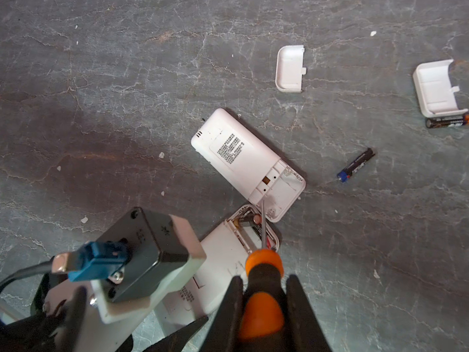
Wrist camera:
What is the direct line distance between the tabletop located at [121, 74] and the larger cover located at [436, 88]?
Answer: 15.2 inches
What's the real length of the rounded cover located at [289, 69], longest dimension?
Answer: 2.3 inches
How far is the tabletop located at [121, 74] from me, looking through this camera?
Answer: 12.0 inches
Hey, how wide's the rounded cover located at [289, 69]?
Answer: 1.4 inches
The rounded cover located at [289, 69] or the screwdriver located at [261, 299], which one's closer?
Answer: the screwdriver
